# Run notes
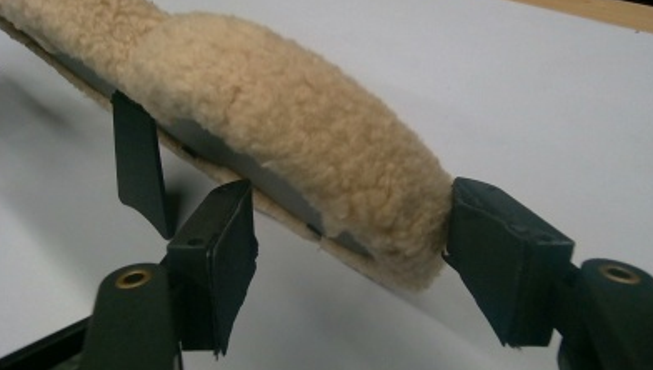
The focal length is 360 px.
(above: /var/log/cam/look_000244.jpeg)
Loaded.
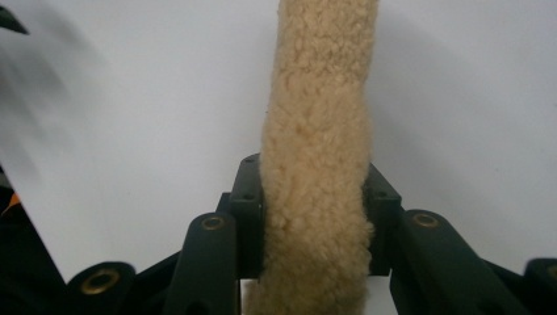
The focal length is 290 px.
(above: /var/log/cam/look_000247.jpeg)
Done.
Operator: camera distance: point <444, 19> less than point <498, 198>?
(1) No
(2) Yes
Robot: 1
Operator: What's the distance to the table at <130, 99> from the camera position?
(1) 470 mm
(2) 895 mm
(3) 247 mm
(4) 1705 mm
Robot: 3
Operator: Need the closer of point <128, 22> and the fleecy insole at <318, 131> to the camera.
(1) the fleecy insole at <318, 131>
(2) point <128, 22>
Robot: 1
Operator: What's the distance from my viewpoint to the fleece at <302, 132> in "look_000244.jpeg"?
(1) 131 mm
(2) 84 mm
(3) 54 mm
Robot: 2
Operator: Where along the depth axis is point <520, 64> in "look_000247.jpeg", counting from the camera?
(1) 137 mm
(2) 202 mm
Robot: 2
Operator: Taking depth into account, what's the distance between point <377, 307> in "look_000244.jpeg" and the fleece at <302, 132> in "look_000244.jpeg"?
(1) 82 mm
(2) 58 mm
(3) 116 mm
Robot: 3
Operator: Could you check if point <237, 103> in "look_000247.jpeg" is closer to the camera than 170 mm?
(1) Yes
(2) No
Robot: 2
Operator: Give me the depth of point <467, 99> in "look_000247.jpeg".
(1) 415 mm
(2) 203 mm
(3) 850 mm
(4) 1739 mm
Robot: 2
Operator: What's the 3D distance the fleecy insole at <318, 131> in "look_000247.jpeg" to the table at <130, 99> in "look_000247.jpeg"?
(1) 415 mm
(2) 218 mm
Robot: 2
